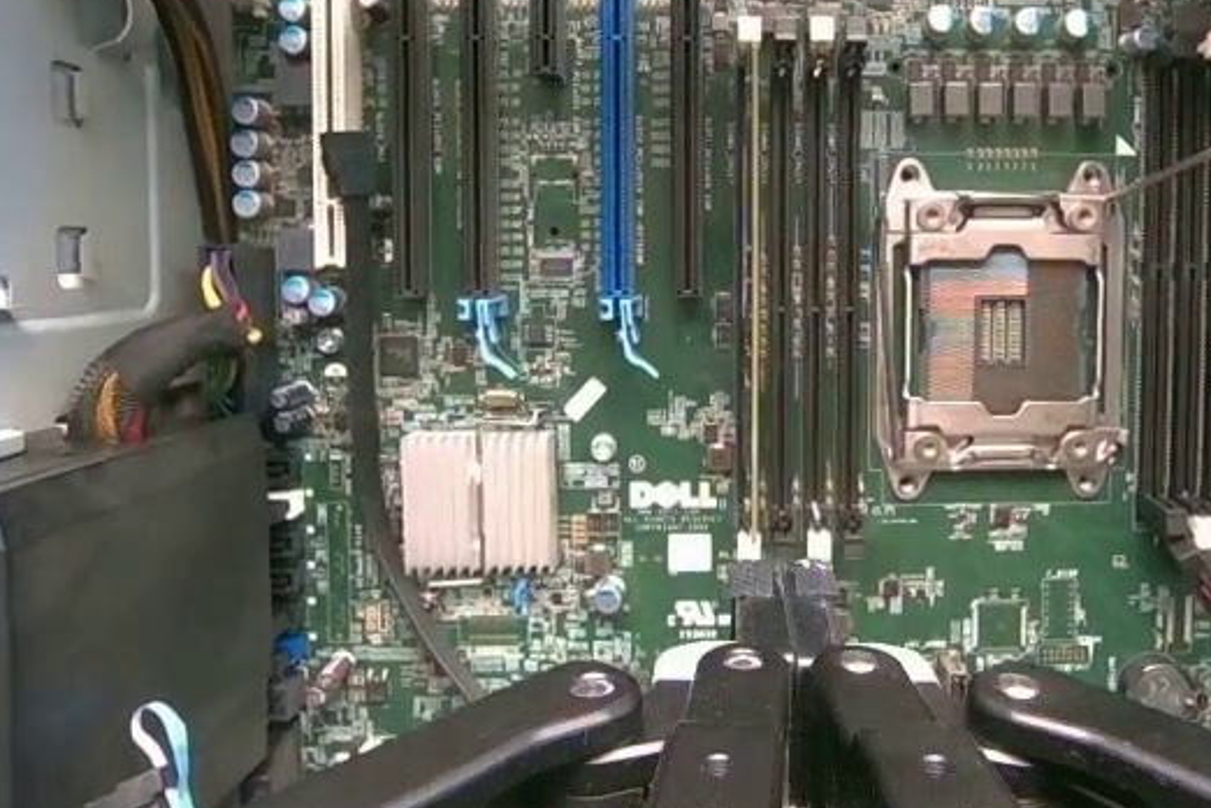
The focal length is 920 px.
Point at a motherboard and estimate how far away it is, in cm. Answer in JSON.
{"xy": [776, 263], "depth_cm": 27.5}
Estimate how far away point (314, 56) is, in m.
0.256
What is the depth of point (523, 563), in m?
0.270
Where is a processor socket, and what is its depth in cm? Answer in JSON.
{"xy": [998, 316], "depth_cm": 27.7}
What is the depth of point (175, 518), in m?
0.210
